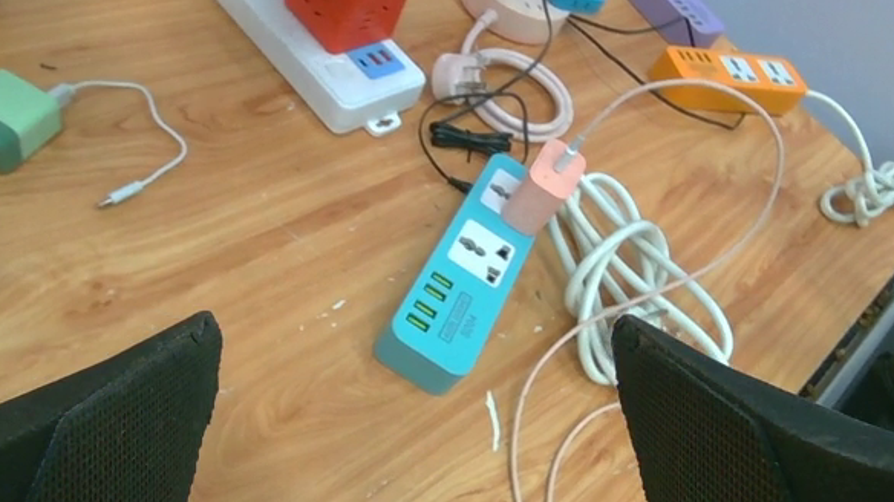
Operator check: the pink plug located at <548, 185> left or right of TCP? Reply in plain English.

Measured against the claw, the pink plug located at <548, 185> lies right.

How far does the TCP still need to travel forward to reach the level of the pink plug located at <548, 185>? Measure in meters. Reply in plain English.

In the gripper's forward direction, the gap from the tips to the pink plug located at <548, 185> measures 0.180 meters.

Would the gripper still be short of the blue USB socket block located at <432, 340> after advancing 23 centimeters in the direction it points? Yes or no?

no

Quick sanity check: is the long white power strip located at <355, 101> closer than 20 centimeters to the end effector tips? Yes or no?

no

